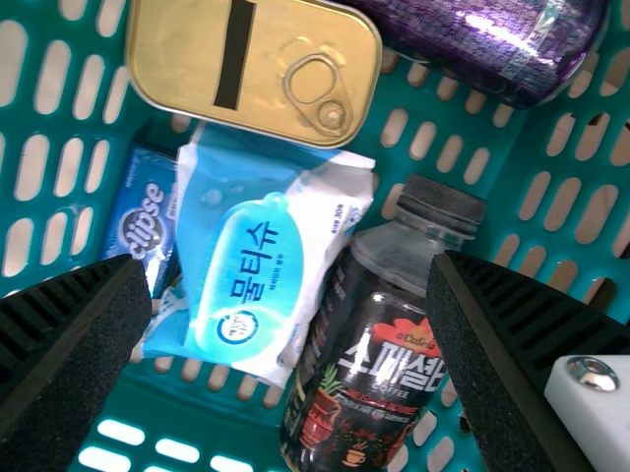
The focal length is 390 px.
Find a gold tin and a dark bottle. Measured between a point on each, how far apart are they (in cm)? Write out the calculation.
Gold tin: at (285, 69), depth ≈ 16.0 cm
Dark bottle: at (370, 366), depth ≈ 17.3 cm
Difference in the image plane ≈ 13.4 cm
Depth difference = 17.3 - 16.0 = 1.3 cm
Straight-line distance = √(difference in the image plane² + depth difference²) = √(13.4² + 1.3²) = 13.5 cm
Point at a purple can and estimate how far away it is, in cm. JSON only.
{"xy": [517, 49], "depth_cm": 15.6}
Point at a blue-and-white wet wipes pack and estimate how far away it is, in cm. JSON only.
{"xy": [270, 208], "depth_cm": 17.1}
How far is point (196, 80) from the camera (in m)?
0.159
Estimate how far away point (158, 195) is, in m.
0.195
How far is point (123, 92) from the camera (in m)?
0.173
